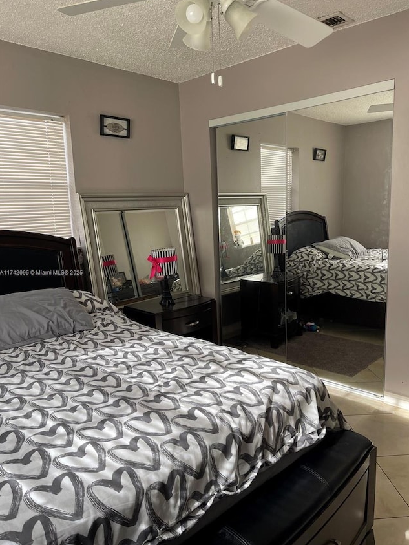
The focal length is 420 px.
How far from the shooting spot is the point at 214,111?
3764 millimetres

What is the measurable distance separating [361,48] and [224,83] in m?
1.24

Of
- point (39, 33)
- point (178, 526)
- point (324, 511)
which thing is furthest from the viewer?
point (39, 33)

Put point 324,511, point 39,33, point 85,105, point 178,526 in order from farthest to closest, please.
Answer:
point 85,105
point 39,33
point 324,511
point 178,526

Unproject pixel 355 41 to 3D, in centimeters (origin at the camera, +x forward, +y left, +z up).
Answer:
(287, -102, 156)

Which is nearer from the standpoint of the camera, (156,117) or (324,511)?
(324,511)

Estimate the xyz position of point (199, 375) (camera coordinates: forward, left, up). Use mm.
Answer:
(1819, 22, -444)

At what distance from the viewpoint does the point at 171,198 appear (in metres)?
3.96

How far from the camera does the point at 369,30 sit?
2801mm

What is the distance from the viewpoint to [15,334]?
7.79 ft

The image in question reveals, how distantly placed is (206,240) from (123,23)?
1921mm

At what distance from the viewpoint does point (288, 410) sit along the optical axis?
1.65 meters

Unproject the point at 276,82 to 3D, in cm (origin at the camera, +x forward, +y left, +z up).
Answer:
(333, -56, 149)

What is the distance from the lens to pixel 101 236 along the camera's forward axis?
3457 mm

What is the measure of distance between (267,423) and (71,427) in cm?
69

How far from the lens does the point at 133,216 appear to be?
367 centimetres

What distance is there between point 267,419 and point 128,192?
2580 millimetres

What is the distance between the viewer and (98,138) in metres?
3.46

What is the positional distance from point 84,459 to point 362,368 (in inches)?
97.8

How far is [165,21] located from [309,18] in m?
1.24

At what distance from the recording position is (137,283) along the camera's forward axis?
3.67 metres

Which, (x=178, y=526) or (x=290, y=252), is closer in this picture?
(x=178, y=526)

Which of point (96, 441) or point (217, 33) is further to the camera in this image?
point (217, 33)
